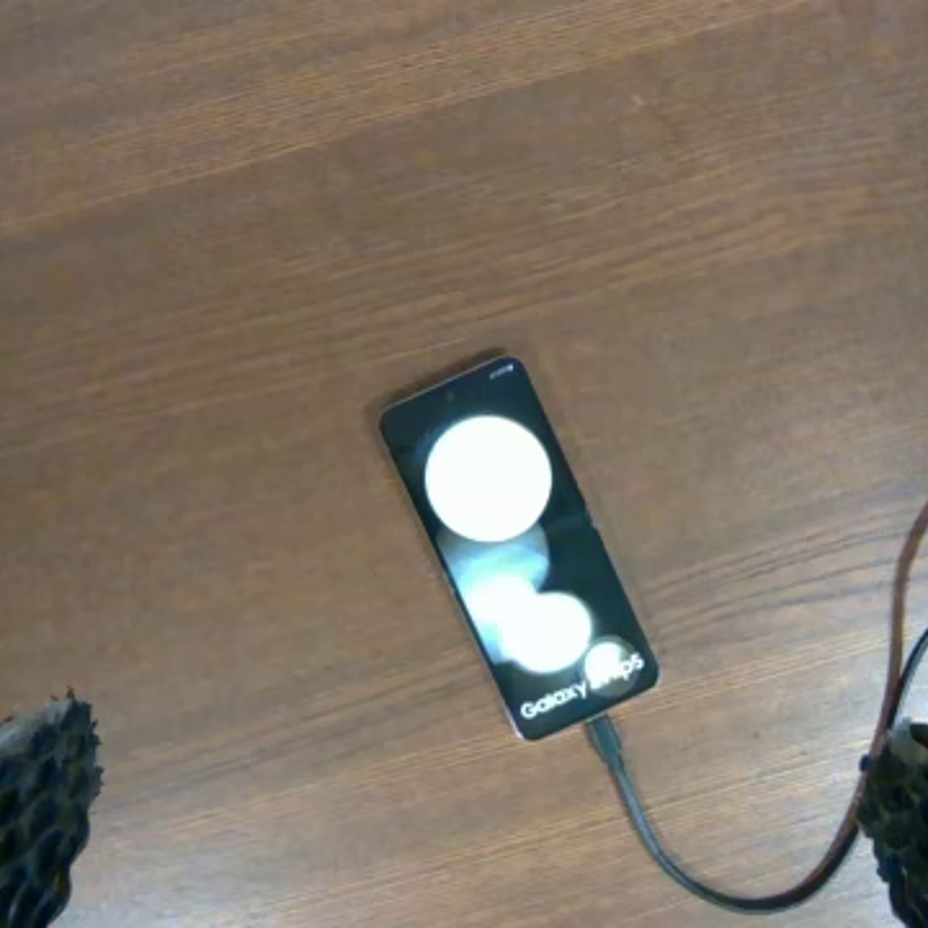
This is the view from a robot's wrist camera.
1. Measure the phone for me, longest side. (in millimetres) Number only.
165
2. Could a parallel gripper set to 50 mm close around the phone? Reply YES or NO.
NO.
3. Tell me how far into the scene the phone sits, measured from the camera. (in millimetres) Number only.
377
